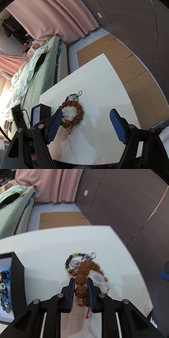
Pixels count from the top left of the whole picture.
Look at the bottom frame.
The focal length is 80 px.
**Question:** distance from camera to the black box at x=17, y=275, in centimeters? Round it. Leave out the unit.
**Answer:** 9

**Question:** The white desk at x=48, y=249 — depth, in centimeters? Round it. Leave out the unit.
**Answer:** 18

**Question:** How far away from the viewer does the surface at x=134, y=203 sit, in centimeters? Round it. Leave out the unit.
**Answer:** 44

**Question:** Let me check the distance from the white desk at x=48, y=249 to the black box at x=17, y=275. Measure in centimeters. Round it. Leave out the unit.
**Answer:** 10

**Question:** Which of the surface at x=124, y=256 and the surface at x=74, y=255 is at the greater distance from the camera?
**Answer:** surface at x=124, y=256

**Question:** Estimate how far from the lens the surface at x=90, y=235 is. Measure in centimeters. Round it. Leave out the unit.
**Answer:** 25

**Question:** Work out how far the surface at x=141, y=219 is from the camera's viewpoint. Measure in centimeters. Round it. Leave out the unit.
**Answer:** 44

